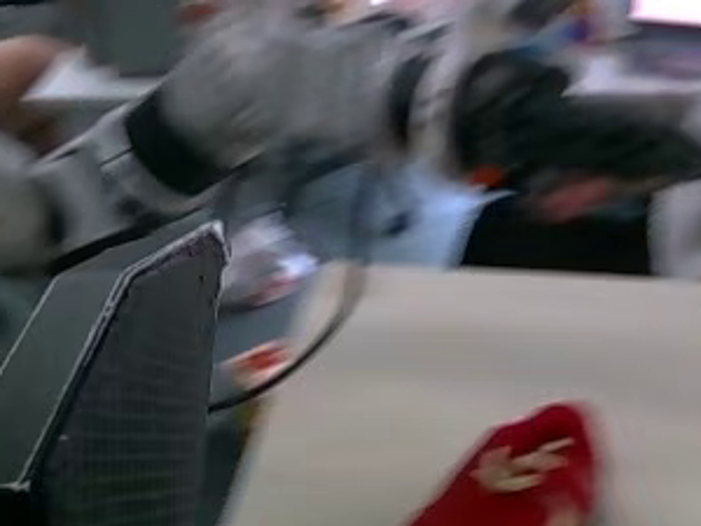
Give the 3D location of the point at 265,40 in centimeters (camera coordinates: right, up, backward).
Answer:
(-4.1, 11.0, -45.1)

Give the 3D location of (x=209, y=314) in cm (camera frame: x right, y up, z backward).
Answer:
(-1.5, -0.5, -10.1)

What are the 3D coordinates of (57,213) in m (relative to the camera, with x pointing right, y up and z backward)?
(-0.148, 0.026, -0.487)

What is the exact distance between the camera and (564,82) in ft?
1.213

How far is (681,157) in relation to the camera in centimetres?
34.5

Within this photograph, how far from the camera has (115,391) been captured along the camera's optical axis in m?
0.075

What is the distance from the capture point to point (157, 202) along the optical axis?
498 millimetres

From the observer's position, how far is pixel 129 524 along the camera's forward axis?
0.250ft

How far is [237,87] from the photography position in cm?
45.5

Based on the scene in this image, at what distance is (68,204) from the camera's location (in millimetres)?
489

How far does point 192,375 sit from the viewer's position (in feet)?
0.306

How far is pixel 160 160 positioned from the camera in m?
0.489
